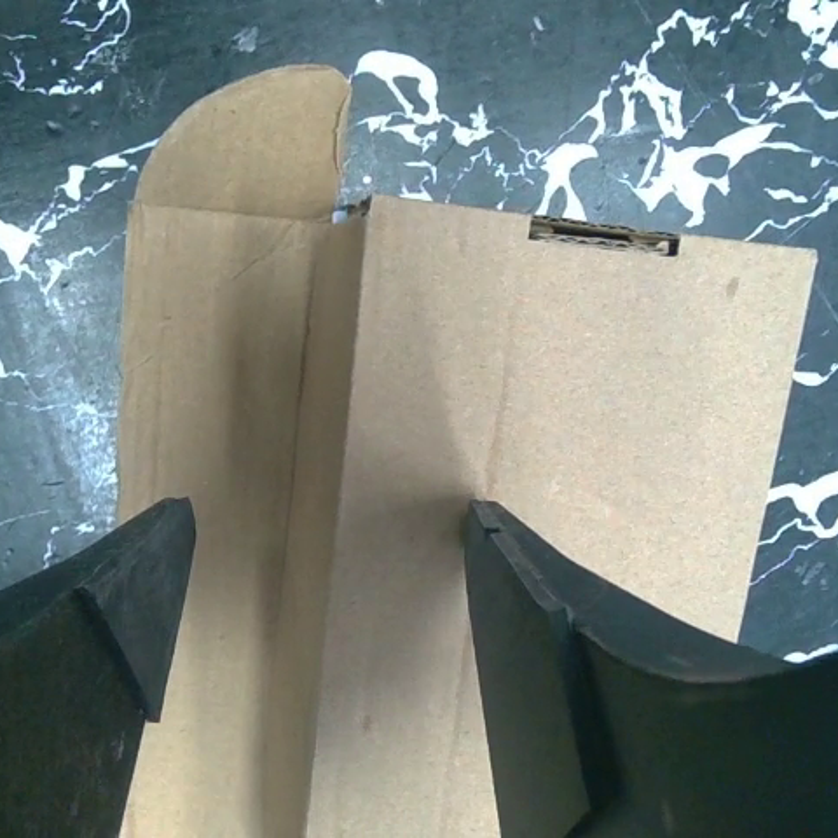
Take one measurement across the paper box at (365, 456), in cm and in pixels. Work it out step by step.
Actual span ≈ 14.7 cm
Opposite edges: (120, 448), (771, 471)
Span in the image = √((771 - 120)² + (471 - 448)²) = 651 px
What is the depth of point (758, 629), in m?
0.23
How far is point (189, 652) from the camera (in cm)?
19.8
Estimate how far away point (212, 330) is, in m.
0.18
